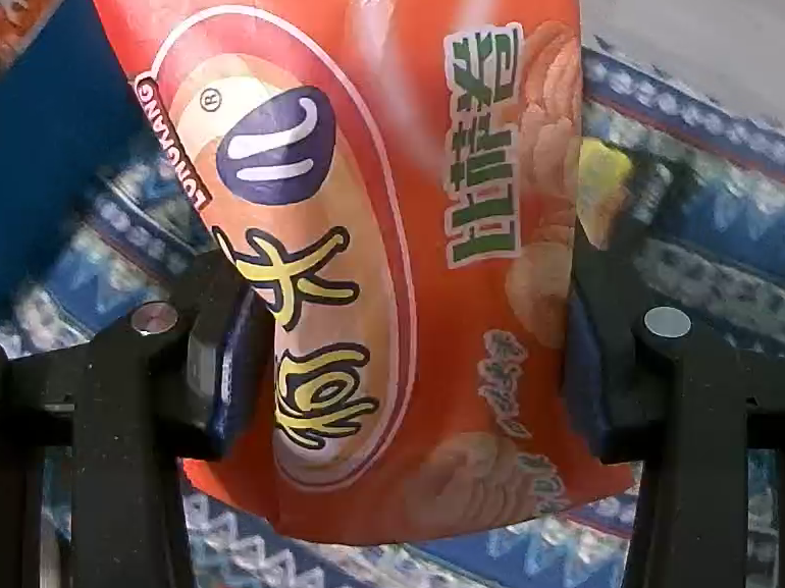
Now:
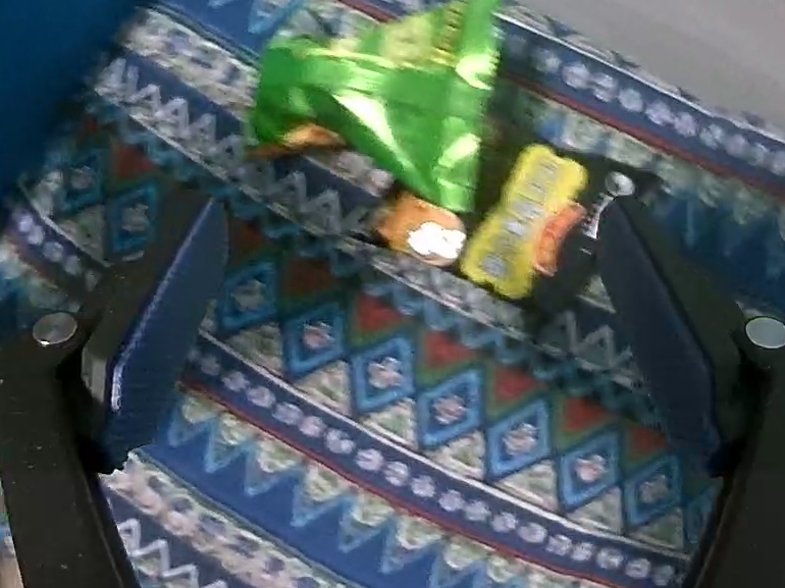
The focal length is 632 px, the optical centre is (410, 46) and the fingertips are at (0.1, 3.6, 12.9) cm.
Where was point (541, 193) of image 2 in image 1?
[595, 179]
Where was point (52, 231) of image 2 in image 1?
[138, 218]
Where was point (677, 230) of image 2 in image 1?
[708, 217]
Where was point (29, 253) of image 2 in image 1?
[112, 238]
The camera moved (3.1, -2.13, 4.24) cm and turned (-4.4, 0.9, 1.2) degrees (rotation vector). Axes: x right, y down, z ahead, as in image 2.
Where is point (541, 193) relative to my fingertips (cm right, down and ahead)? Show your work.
Match in image 1: (595, 179)
Lens distortion: small
With the camera's turn undone = (595, 179) rotated by (4.4, -0.9, -1.2) degrees = (584, 125)
Shift in y = 125 - 193 = -68 px
Pixels from centre = 125 - 46 = 79 px
Depth = (focal length * move down - pixels from centre * move ahead) / shift = (632 * (-2.13) - 79 * 4.24) / (-68) = (-1346.16 - 334.96) / (-68) = -1681.12 / (-68) = 24.7 cm
Right of the camera ≈ 5.3 cm
Down from the camera ≈ 6.0 cm
Offset = (right, down, depth) - fingertips = (5.3, 6.0, 24.7) - (0.1, 3.6, 12.9) = (5.2, 2.4, 11.8) cm
Between the fingers? no
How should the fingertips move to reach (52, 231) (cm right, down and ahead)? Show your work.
Match in image 1: (138, 218)
Lens distortion: too large to triangulate
Depth ≈ 27.9 cm
Right of the camera ≈ -18.6 cm
Down from the camera ≈ 9.6 cm
Offset = (right, down, depth) - fingertips = (-18.6, 9.6, 27.9) - (0.1, 3.6, 12.9) = (-18.7, 6.0, 15.0) cm
Between the fingers? no
